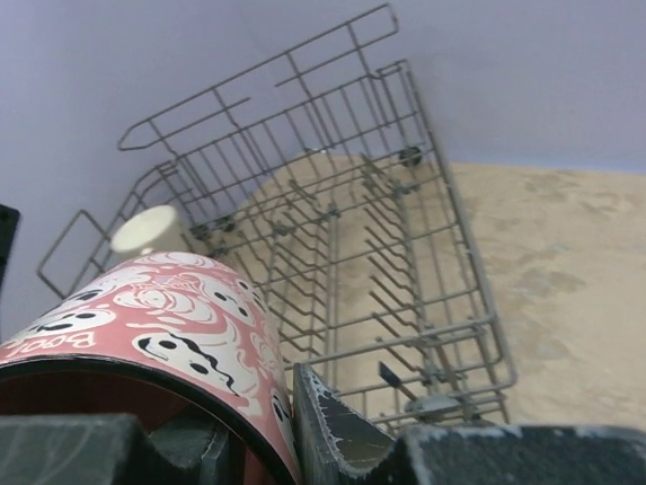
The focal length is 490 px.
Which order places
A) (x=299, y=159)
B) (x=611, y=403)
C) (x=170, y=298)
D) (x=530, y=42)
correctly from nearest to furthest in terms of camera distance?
(x=170, y=298), (x=611, y=403), (x=530, y=42), (x=299, y=159)

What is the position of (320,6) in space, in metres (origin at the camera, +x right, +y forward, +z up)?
(-0.005, 0.727, 0.350)

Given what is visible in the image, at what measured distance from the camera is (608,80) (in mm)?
550

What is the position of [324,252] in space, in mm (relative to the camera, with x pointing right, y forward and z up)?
(-1, 693, -14)

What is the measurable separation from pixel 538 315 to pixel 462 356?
0.274 feet

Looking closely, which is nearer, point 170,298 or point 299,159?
point 170,298

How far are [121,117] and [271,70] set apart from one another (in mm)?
294

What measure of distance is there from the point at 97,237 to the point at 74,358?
74.4 centimetres

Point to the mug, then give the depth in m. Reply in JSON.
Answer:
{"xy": [141, 331], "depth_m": 0.098}

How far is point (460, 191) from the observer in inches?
27.20

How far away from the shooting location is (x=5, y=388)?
10.5 centimetres

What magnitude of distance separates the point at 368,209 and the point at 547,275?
0.281 m

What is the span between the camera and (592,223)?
0.557 meters

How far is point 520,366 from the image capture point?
1.497ft

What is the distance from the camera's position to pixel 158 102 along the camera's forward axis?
78.2cm

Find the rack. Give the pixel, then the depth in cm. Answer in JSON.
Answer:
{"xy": [354, 240], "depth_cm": 69.3}

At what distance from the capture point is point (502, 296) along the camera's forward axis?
524 mm

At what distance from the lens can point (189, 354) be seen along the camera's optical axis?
0.097 m

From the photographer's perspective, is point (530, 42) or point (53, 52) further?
point (53, 52)
